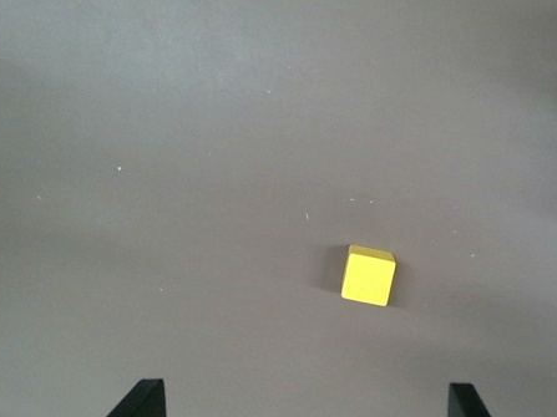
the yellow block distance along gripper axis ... 0.342 meters
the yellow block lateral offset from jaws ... 0.041 meters right
